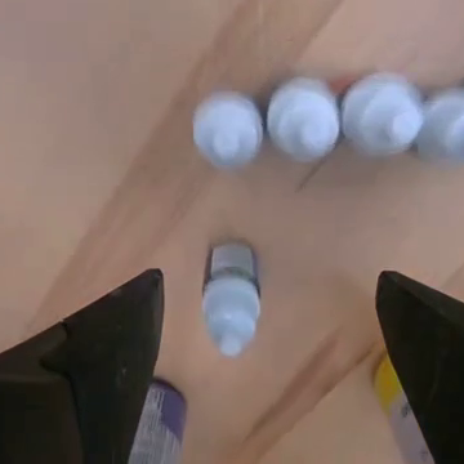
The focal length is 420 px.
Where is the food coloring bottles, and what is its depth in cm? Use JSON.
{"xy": [382, 119], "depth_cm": 9.2}
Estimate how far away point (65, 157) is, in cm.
13.9
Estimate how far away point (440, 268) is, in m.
0.153
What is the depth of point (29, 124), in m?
0.135
